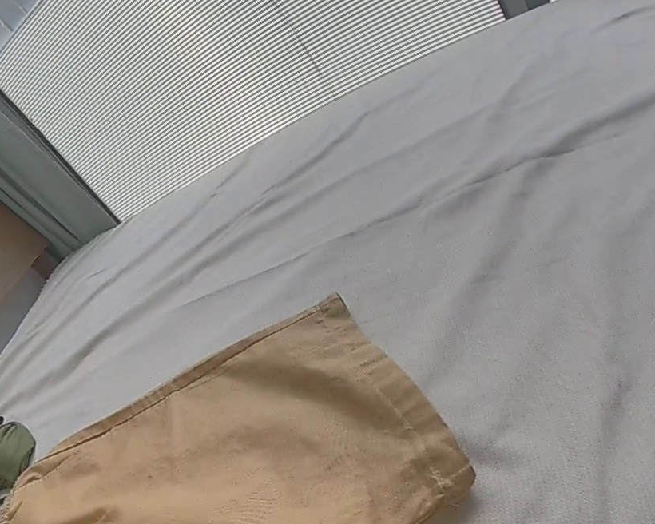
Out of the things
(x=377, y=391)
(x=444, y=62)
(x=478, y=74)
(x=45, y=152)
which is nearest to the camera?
(x=377, y=391)

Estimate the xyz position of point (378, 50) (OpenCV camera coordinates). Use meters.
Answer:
(0.163, -0.565, 1.152)

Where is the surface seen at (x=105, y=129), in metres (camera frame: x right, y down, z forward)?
(-0.655, -0.454, 1.191)

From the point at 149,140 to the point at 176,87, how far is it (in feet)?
0.617

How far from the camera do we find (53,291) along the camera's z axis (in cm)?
104.2

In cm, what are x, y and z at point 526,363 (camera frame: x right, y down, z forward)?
(13.8, 6.0, 28.4)

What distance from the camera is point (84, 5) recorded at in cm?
100.0

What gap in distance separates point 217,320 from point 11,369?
62.3 centimetres

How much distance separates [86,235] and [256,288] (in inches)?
41.00

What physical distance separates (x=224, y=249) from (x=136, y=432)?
33.7 cm

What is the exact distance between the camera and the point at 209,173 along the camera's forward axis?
1.109 meters

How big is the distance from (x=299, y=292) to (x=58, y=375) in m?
0.458

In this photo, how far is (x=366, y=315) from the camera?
1.276ft

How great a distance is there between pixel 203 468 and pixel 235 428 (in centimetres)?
4.3

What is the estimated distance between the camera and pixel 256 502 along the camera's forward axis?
25.1 centimetres

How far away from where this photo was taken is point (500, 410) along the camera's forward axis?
263 mm

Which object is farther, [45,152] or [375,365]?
[45,152]

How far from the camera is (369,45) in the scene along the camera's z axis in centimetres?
114.4

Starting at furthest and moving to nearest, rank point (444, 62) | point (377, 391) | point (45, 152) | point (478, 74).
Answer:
point (45, 152)
point (444, 62)
point (478, 74)
point (377, 391)

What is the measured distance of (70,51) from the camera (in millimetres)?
1058

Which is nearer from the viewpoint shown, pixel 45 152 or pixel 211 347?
pixel 211 347

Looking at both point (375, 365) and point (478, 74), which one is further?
point (478, 74)

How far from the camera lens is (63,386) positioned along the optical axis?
0.546 meters
